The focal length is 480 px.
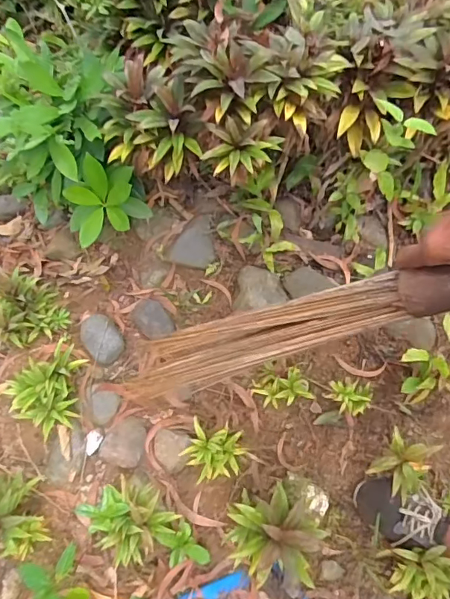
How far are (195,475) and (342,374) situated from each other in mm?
379

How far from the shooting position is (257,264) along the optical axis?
116.6cm

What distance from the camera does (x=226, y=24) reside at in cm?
77.3

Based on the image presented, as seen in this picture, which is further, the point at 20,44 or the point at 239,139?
the point at 20,44

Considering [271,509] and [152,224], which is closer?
[271,509]

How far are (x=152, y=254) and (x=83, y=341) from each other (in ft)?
0.876

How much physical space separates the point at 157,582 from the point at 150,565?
30 mm

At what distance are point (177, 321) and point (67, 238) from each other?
13.70 inches

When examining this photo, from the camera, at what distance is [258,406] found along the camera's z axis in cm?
99.1

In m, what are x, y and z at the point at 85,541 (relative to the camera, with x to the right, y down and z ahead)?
(-0.253, 0.437, 0.888)

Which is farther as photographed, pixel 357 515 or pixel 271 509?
pixel 357 515

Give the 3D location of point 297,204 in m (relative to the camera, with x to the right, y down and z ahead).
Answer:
(0.180, -0.236, 1.191)

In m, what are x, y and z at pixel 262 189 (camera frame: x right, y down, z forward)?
(0.081, -0.239, 1.040)

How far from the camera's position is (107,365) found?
3.409ft

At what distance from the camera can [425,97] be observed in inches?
31.97

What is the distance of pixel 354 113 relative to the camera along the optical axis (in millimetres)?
849

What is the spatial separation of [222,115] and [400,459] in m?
0.670

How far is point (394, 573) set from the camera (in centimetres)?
87.0

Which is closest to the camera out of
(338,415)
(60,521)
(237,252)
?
(60,521)

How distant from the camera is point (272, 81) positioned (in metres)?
0.713

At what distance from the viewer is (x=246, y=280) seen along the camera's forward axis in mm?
1087

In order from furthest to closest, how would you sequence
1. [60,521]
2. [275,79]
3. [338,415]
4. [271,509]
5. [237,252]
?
[237,252] → [338,415] → [60,521] → [271,509] → [275,79]

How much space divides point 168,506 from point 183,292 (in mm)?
467
